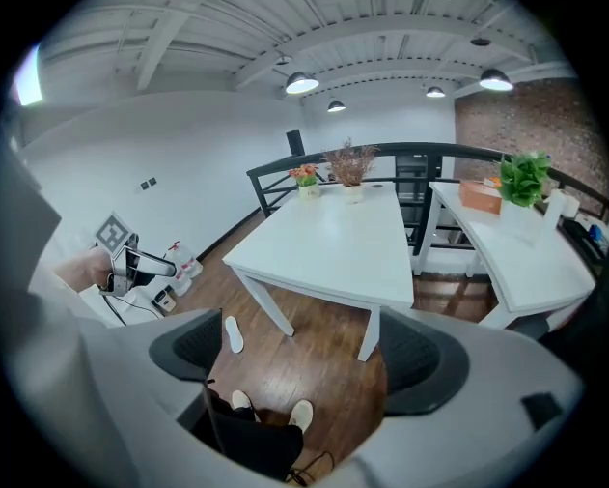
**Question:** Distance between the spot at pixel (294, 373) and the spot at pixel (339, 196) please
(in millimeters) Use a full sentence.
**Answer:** The distance separating the spot at pixel (294, 373) and the spot at pixel (339, 196) is roughly 1121 mm.

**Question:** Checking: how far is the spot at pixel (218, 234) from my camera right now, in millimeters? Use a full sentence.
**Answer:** The z-distance from the camera to the spot at pixel (218, 234) is 2461 mm.

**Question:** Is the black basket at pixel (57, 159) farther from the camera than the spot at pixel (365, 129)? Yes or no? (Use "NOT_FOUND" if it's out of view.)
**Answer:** NOT_FOUND

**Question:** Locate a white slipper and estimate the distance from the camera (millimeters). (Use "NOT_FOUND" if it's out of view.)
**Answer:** (233, 333), 1054 mm

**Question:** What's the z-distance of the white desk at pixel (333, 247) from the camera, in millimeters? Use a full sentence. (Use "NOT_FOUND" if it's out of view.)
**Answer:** From where the picture was taken, the white desk at pixel (333, 247) is about 445 mm away.

